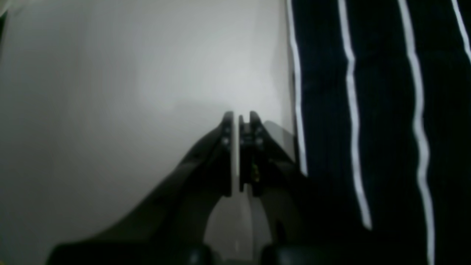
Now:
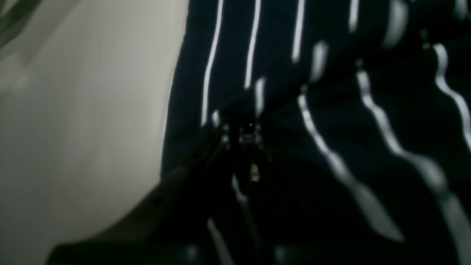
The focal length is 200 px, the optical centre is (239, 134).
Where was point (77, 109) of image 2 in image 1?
[148, 43]
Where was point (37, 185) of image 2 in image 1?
[99, 111]
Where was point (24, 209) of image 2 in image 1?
[83, 133]
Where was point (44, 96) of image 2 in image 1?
[110, 30]
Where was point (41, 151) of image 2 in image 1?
[104, 80]
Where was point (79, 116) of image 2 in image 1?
[150, 49]
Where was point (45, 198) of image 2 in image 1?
[107, 123]
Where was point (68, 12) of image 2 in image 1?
out of view
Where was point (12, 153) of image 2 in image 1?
[70, 82]
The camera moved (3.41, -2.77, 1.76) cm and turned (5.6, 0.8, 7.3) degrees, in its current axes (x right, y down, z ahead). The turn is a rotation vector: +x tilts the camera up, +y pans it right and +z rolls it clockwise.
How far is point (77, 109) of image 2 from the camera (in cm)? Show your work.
Match in image 1: (148, 43)
Lens distortion: small
Corrected for the turn = (148, 43) rotated by (-5.6, -0.8, -7.3) degrees = (139, 77)
Parallax in x = 139 − 77 = 62 px
Pixels from centre = 139 − 239 = -100 px
Depth = (focal length × move right − pixels from centre × move ahead) ÷ parallax = (200 × 3.41 − (-100) × 1.76) ÷ 62 = (682 − (-176)) ÷ 62 = 858 ÷ 62 = 13.8 cm
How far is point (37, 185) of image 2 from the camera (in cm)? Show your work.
Match in image 1: (99, 111)
Lens distortion: small
Corrected for the turn = (99, 111) rotated by (-5.6, -0.8, -7.3) degrees = (95, 149)
Parallax in x = 95 − 37 = 58 px
Pixels from centre = 95 − 239 = -144 px
Depth = (focal length × move right − pixels from centre × move ahead) ÷ parallax = (200 × 3.41 − (-144) × 1.76) ÷ 58 = (682 − (-253.44)) ÷ 58 = 935.44 ÷ 58 = 16.1 cm
